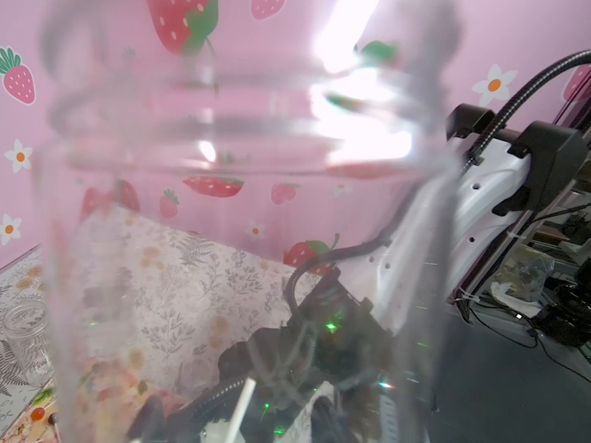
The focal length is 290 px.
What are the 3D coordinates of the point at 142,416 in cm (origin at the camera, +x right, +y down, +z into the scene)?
(-18.8, 22.7, 31.1)

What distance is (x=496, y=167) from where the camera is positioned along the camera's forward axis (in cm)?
30.7

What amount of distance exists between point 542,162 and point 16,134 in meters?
0.81

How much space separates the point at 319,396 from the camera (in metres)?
0.33

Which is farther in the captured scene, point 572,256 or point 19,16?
point 572,256

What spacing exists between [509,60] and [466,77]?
0.193 ft

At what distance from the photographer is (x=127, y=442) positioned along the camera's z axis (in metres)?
0.31

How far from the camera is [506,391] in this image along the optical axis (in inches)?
23.11

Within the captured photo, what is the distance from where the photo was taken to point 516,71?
0.59 meters

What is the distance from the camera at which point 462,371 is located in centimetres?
59.7

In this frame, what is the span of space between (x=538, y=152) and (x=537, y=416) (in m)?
0.50

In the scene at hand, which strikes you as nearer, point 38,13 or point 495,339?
point 38,13

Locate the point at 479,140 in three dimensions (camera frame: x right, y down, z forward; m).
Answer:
(0.170, -0.070, 0.319)

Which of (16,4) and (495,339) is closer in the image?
(16,4)

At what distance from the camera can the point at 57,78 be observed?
462 mm

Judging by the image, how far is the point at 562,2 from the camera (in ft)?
1.80

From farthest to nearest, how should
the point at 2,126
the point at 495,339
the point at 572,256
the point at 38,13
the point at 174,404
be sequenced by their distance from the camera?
the point at 572,256
the point at 495,339
the point at 38,13
the point at 2,126
the point at 174,404

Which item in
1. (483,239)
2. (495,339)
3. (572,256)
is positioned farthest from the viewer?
(572,256)

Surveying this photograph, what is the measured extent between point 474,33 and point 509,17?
44 mm

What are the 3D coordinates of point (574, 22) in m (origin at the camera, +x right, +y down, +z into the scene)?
(0.413, -0.282, 0.556)

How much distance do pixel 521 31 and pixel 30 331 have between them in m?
0.95

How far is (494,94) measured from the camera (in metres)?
0.60

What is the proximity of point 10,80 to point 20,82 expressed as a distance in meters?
0.02
